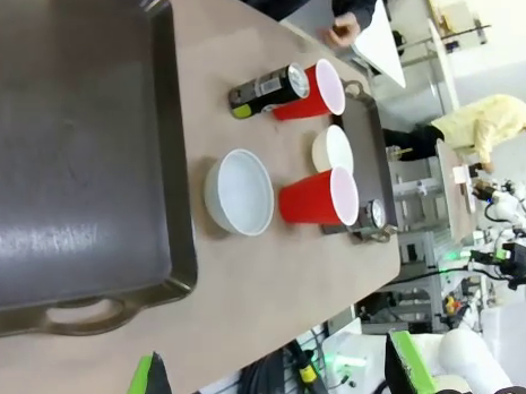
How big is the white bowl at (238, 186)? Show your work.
Actual size ≈ 11.9 cm
Opposite edges: (239, 150), (239, 232)
Size in pixels = 232 - 150 = 82 px
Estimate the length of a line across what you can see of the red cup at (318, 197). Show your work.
Actual size ≈ 8.2 cm
Opposite edges: (318, 173), (318, 223)
Size in pixels = 223 - 173 = 50 px
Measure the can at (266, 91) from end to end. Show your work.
Actual size ≈ 12.7 cm
Opposite edges: (230, 105), (307, 77)
Size in pixels = sqrt((307 - 230)^2 + (105 - 77)^2) = 82 px
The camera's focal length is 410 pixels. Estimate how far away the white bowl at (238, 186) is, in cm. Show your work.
Distance = focal length * actual size / size in pixels = 410 * 11.9 / 82 = 59.5 cm
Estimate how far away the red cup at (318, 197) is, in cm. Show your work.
Distance = focal length * actual size / size in pixels = 410 * 8.2 / 50 = 67.2 cm
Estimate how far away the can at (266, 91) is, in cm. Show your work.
Distance = focal length * actual size / size in pixels = 410 * 12.7 / 82 = 63.5 cm
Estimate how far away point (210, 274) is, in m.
0.551
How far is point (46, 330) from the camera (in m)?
0.331
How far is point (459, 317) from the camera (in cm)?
230.3
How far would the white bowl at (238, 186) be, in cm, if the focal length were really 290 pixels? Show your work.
Distance = focal length * actual size / size in pixels = 290 * 11.9 / 82 = 42.1 cm
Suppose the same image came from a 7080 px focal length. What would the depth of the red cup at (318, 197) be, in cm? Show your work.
Distance = focal length * actual size / size in pixels = 7080 * 8.2 / 50 = 1161.1 cm
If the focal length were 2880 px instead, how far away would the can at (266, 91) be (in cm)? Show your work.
Distance = focal length * actual size / size in pixels = 2880 * 12.7 / 82 = 446.0 cm
